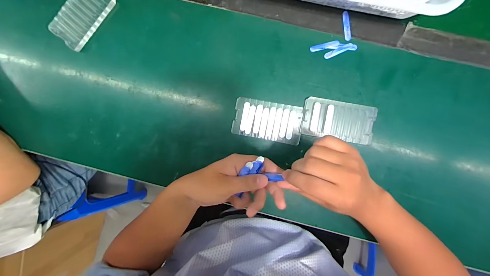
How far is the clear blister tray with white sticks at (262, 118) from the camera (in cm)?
40.4
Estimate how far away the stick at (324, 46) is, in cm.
39.5
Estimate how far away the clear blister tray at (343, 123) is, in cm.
39.6
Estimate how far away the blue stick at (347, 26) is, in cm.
39.2
